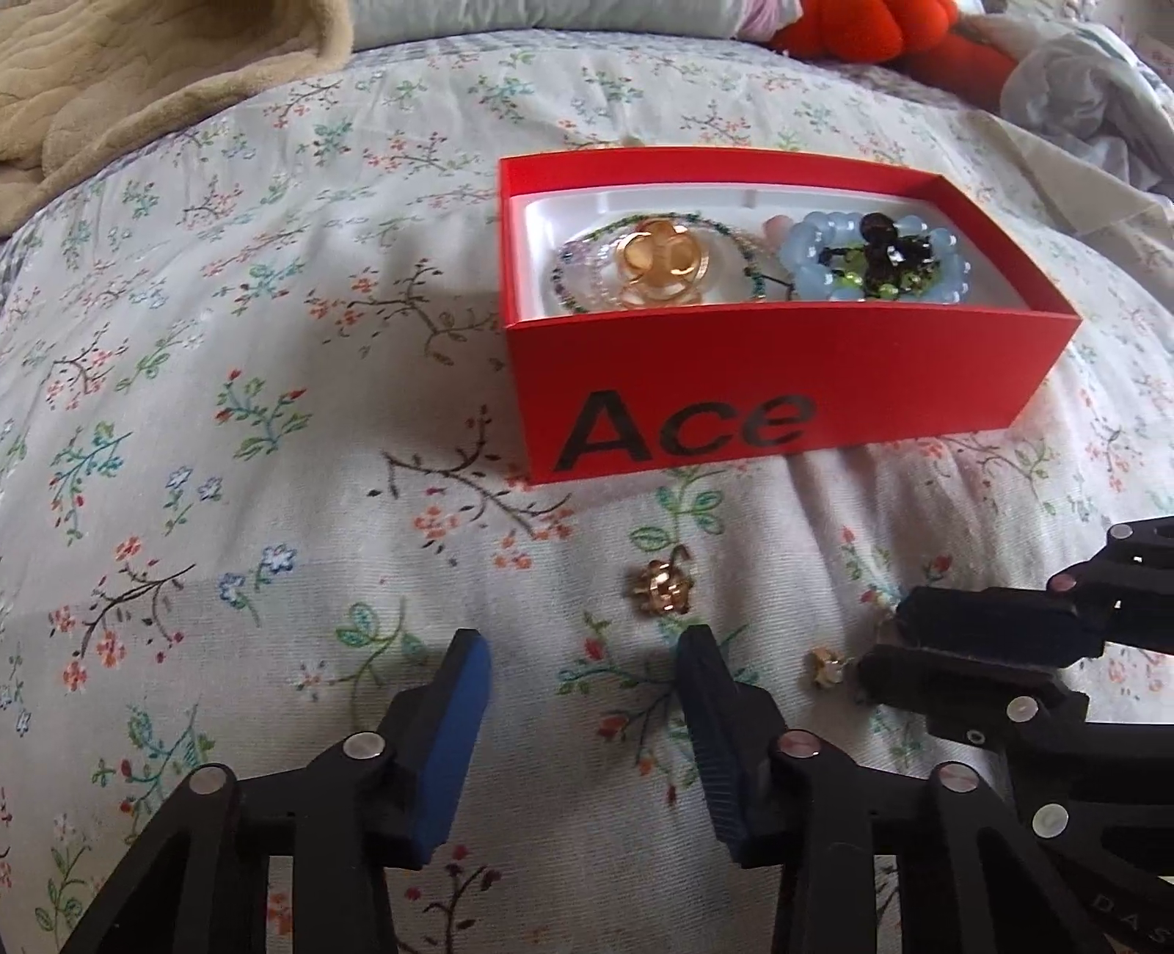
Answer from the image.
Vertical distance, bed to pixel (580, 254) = 32 mm
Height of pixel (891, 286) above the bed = 47 mm
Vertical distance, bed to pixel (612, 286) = 33 mm
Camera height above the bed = 119 mm
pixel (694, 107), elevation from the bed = 16 mm
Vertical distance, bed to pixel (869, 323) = 53 mm
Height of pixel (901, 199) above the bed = 55 mm
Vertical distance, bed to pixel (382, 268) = 0 mm
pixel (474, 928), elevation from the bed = 0 mm
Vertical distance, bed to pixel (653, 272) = 39 mm
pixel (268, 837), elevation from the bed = 40 mm
